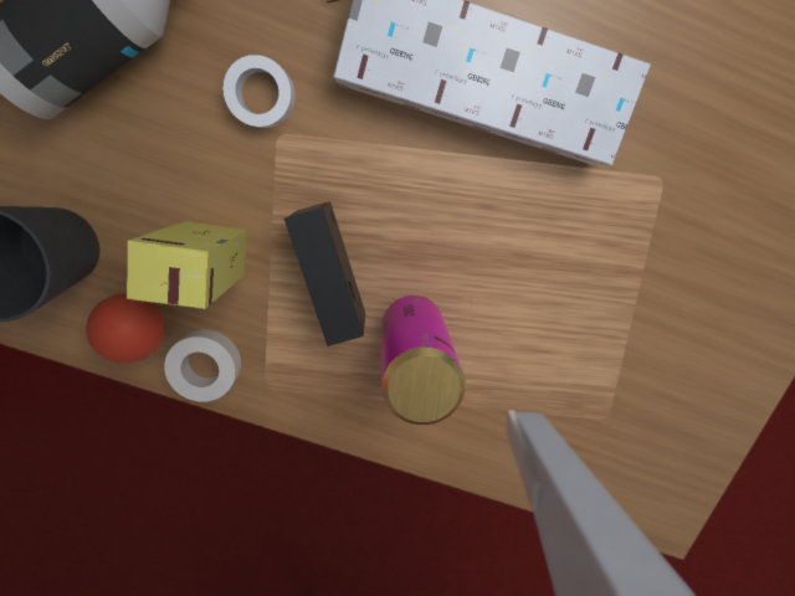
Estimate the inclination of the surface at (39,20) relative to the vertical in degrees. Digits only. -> 90
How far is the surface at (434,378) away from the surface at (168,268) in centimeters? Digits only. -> 18
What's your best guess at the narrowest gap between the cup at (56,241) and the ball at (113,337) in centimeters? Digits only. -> 2
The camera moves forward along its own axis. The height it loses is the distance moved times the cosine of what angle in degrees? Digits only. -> 15
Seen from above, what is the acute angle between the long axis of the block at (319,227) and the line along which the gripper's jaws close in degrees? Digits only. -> 74
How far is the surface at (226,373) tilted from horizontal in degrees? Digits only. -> 0
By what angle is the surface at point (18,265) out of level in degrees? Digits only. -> 84
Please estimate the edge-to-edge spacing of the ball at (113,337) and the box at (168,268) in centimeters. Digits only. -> 3
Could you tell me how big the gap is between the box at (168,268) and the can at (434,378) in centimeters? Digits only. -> 12
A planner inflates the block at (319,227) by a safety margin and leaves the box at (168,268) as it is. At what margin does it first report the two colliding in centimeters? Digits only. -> 4
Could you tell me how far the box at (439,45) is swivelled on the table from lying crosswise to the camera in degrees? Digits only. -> 16
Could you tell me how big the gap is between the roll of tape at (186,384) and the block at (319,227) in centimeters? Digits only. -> 9
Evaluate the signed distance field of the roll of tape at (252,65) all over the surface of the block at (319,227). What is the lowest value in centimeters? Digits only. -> 7
